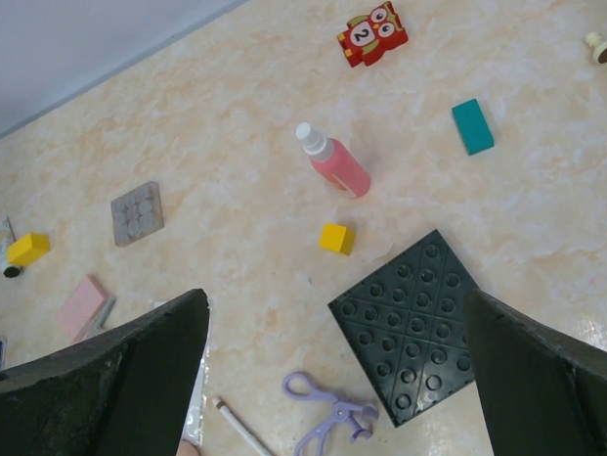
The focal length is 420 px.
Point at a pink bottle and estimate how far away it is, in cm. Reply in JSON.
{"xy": [335, 163], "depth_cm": 36.7}
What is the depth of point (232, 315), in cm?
46.3
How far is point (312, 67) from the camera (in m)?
0.504
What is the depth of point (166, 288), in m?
0.505
